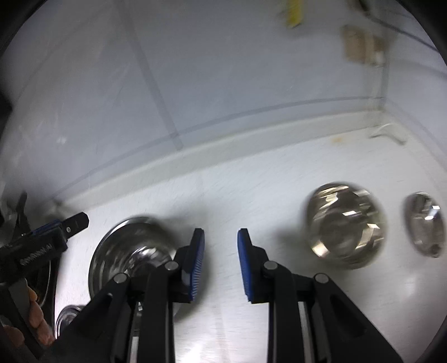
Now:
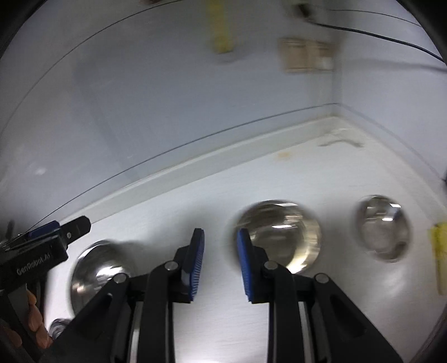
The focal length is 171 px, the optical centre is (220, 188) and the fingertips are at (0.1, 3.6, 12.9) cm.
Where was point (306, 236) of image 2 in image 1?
[370, 225]
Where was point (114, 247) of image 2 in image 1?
[155, 223]
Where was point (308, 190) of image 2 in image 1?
[366, 179]
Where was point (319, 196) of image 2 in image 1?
[375, 186]
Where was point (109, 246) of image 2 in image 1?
[145, 223]
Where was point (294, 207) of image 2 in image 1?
[364, 194]
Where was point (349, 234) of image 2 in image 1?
[400, 227]
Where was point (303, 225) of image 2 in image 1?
[369, 213]
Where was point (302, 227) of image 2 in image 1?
[366, 215]
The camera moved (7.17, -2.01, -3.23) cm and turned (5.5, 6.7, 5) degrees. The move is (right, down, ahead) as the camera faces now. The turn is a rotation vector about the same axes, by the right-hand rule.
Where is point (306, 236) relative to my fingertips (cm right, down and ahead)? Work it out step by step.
Same point in image 1: (370, 225)
Lens distortion: too large to triangulate
Estimated depth ≈ 24.0 cm
Right of the camera ≈ 13.7 cm
Down from the camera ≈ 7.5 cm
Offset = (right, down, depth) − fingertips = (13.7, 7.5, 24.0) − (0.1, 3.6, 12.9) = (13.6, 3.9, 11.1) cm
Between the fingers? no
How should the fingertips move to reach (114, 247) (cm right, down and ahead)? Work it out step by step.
Same point in image 1: (155, 223)
Lens distortion: too large to triangulate
Estimated depth ≈ 25.5 cm
Right of the camera ≈ -19.2 cm
Down from the camera ≈ 10.7 cm
Offset = (right, down, depth) − fingertips = (-19.2, 10.7, 25.5) − (0.1, 3.6, 12.9) = (-19.3, 7.1, 12.6) cm
Between the fingers? no
